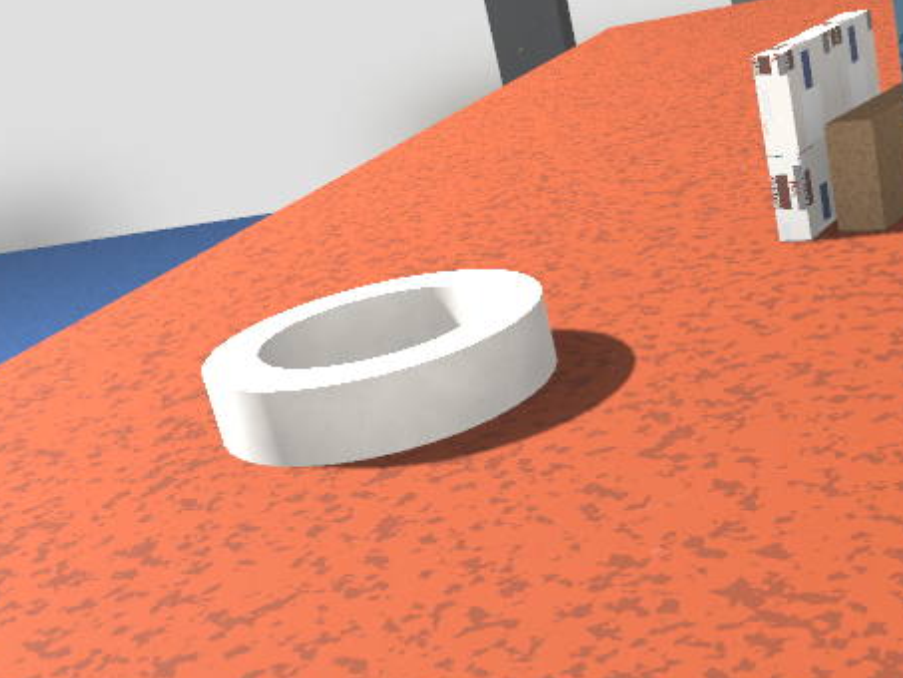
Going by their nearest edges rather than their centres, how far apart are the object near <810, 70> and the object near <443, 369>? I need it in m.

0.114 metres

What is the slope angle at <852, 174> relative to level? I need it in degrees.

90 deg

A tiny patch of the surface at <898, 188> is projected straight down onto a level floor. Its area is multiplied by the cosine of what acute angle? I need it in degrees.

90 deg

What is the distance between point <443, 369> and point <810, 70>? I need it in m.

0.209 metres

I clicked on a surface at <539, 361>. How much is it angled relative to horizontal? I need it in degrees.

90 deg

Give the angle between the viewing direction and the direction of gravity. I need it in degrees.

74 deg

